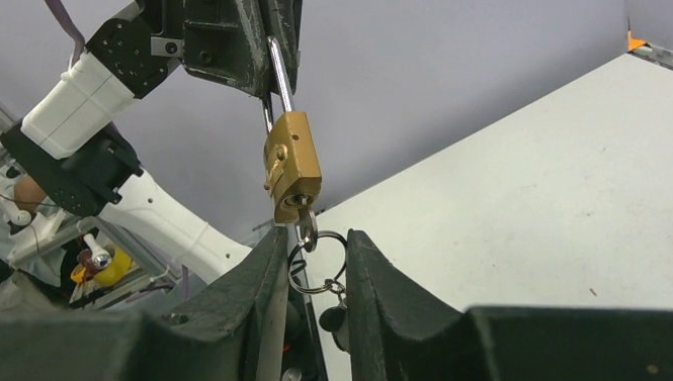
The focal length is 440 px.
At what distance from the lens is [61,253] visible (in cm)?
147.8

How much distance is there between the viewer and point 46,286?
2320 mm

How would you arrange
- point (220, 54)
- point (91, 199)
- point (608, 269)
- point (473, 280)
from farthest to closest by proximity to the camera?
1. point (473, 280)
2. point (608, 269)
3. point (91, 199)
4. point (220, 54)

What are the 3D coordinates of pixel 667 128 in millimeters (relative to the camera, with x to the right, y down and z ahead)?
(486, -91, 649)

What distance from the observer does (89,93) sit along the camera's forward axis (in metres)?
0.380

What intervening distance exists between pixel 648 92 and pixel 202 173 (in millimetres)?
780

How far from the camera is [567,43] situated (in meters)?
0.830

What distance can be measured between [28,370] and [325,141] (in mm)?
814

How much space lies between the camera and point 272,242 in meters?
0.127

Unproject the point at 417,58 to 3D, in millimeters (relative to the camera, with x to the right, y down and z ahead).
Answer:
(144, -236, 783)

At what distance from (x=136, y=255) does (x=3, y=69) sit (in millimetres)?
400

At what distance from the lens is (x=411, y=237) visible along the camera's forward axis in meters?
0.718

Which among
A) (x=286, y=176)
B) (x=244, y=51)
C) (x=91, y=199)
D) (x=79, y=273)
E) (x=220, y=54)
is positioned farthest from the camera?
(x=79, y=273)

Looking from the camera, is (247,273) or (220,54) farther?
(220,54)

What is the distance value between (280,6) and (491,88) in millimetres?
750

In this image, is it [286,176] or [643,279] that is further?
[643,279]

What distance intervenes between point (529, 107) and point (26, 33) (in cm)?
84.6

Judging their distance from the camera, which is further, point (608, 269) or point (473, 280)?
point (473, 280)

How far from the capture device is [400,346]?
58 mm

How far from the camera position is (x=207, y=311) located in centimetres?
7.8

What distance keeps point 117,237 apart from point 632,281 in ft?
2.751

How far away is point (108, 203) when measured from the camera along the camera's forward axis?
497mm

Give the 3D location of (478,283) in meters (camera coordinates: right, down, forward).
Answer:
(0.192, 0.126, 0.603)
